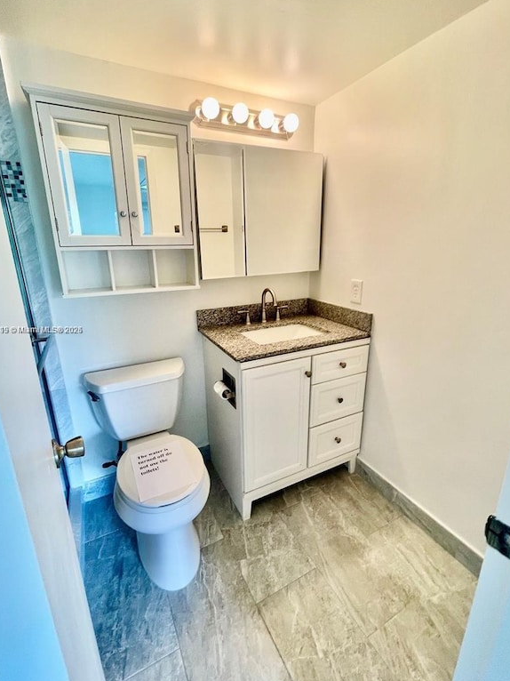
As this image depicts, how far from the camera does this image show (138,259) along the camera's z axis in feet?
5.04

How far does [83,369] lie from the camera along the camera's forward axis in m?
1.54

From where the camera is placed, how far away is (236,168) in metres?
1.59

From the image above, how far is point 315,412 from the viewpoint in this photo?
1.62m

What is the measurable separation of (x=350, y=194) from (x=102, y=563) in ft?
7.11

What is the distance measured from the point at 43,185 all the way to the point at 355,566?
215cm

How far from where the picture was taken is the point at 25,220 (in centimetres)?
127

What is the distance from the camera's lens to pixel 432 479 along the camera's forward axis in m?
1.47

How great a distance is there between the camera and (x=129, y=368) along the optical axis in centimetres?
157

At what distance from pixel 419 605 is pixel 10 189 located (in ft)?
7.64

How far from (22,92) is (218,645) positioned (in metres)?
2.23

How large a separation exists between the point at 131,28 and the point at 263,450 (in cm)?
184

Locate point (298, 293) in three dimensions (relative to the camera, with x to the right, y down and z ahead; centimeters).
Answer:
(30, -32, 204)

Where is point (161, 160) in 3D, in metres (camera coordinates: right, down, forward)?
(-0.44, -0.84, 1.38)

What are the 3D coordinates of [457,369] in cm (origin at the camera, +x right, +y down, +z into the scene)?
(85, 12, 129)

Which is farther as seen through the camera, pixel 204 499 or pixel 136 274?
pixel 136 274

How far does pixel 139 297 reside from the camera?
1.58m

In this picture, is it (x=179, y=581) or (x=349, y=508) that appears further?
(x=349, y=508)

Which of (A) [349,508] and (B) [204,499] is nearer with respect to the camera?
(B) [204,499]

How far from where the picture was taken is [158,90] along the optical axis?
4.62ft

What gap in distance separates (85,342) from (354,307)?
146 cm
